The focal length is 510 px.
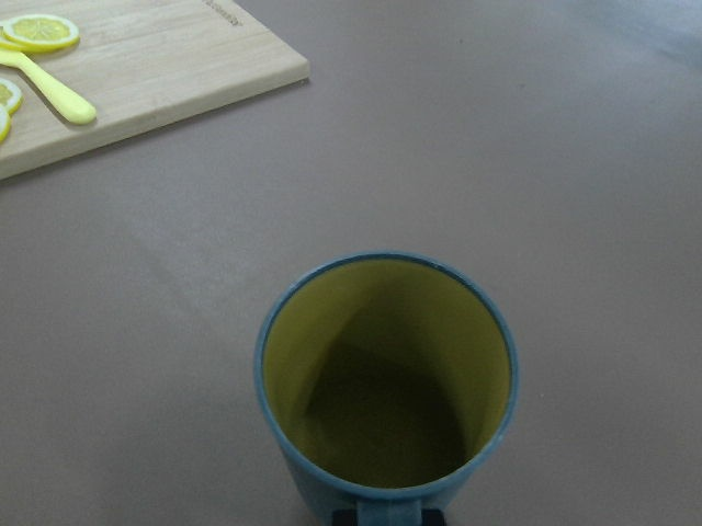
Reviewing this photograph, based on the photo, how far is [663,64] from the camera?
1.544ft

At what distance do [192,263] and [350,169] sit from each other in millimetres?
127

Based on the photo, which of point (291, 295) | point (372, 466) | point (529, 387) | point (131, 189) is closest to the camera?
point (291, 295)

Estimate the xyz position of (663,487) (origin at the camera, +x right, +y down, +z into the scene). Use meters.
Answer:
(0.142, 0.101, 0.232)

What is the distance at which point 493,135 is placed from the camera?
15.12 inches

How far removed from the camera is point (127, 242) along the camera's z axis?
0.968ft

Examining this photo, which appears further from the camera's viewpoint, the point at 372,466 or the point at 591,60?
the point at 591,60

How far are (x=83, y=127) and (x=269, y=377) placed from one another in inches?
10.19

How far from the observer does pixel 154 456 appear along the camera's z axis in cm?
22.3

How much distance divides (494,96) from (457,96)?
3.0cm

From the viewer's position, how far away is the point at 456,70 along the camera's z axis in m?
0.436

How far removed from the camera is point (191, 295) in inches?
10.91

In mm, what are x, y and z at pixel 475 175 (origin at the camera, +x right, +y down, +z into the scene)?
(86, -63, 354)

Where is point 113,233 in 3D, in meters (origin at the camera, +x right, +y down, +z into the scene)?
(-0.139, -0.019, 0.298)

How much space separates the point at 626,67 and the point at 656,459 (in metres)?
0.366

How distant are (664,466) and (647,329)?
7.7 cm

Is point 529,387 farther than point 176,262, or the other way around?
point 176,262

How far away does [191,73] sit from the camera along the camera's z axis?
1.262 feet

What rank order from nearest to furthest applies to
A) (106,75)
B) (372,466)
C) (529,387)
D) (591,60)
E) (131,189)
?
(372,466) < (529,387) < (131,189) < (106,75) < (591,60)

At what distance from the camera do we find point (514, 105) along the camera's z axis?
0.409 metres

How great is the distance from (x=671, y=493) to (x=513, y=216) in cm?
17.4

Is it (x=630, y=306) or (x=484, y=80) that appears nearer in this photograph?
(x=630, y=306)

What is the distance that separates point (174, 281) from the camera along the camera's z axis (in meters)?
0.282
